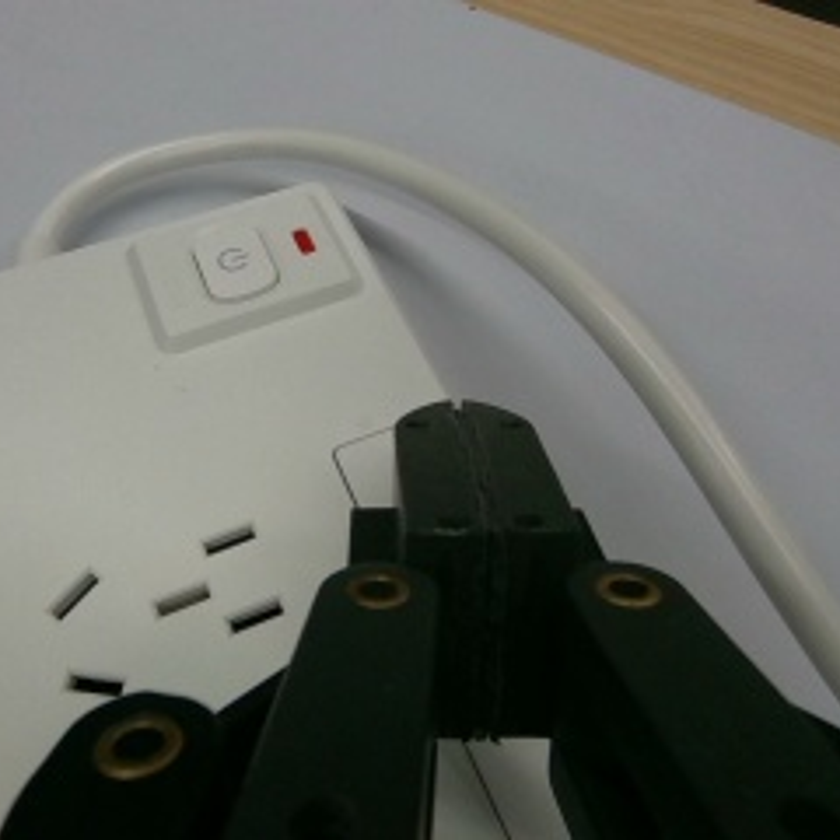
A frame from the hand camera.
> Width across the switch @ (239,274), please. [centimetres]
1.2 centimetres.
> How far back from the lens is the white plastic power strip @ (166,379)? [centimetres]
12.9 centimetres.
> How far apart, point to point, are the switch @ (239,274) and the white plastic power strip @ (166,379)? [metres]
0.024 metres.
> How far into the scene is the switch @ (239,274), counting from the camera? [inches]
5.4 inches.
